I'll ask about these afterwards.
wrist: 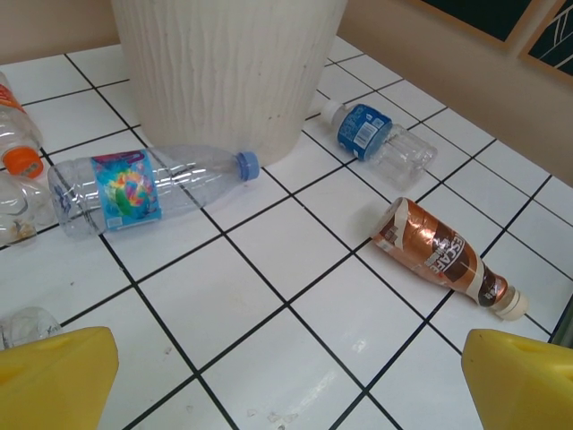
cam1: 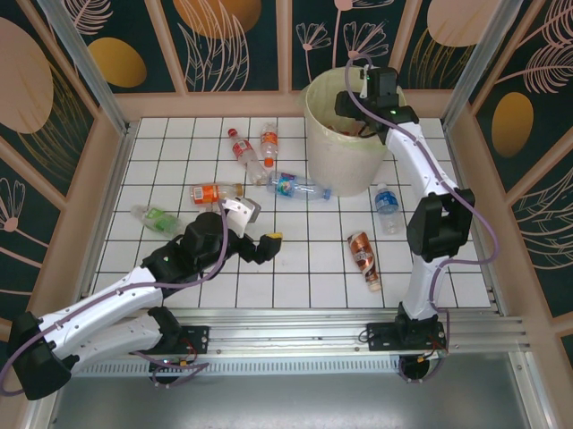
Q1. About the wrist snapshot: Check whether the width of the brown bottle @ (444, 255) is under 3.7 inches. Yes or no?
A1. yes

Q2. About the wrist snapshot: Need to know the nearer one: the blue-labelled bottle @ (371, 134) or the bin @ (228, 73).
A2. the bin

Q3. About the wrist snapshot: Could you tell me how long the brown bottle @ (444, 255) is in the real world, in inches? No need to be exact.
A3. ~7 inches

